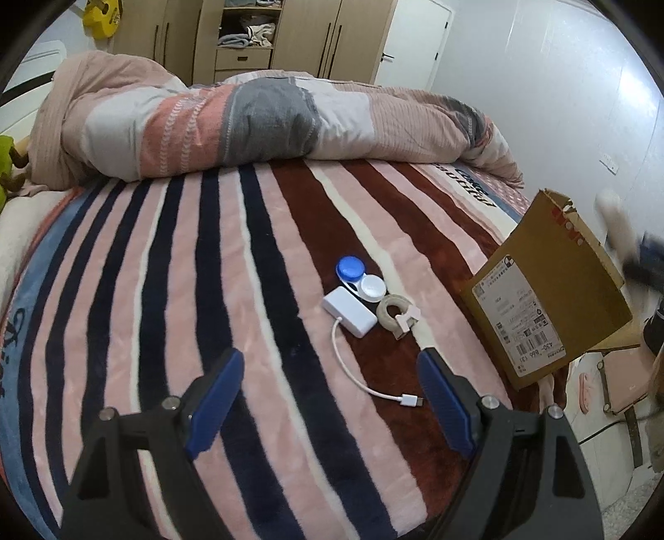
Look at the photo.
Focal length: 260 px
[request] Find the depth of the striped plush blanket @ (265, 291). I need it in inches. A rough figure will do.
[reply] It's roughly 10 inches from the lens.
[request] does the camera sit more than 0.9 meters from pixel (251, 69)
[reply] Yes
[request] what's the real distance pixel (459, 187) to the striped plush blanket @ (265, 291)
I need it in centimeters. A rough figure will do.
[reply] About 59 centimeters apart.
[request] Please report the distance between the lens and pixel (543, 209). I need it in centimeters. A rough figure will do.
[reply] The depth is 17 centimeters.
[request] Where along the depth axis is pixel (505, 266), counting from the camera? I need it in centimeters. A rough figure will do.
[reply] Approximately 23 centimeters.
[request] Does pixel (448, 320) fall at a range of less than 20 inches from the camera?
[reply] Yes
